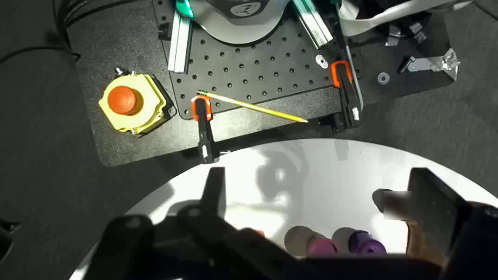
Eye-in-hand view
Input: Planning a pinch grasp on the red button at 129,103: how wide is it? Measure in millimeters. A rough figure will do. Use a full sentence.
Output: Edge to edge, the red button at 129,103 spans 41 millimetres.
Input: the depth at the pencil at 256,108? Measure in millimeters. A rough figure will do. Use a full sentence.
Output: The camera is separated from the pencil at 256,108 by 535 millimetres.
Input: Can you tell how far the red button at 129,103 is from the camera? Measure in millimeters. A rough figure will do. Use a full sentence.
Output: The red button at 129,103 has a depth from the camera of 458 millimetres.
